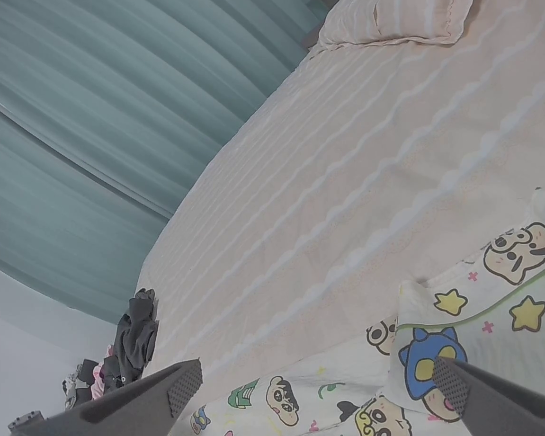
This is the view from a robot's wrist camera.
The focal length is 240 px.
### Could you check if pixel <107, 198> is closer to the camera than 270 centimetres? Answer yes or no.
Yes

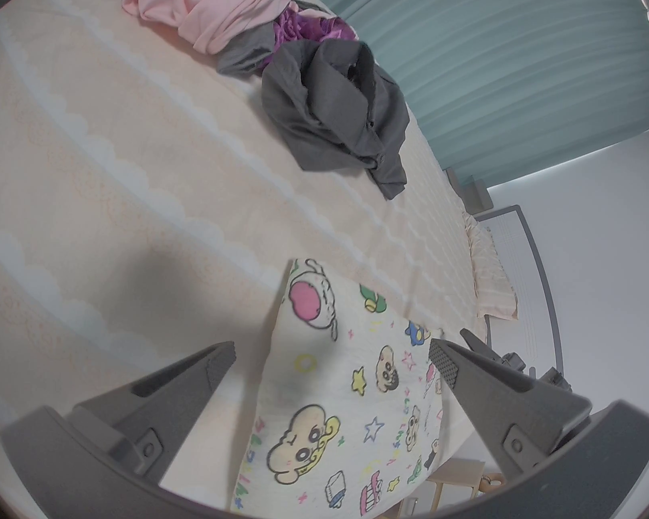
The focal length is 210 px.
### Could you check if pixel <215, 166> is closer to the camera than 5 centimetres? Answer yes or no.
No

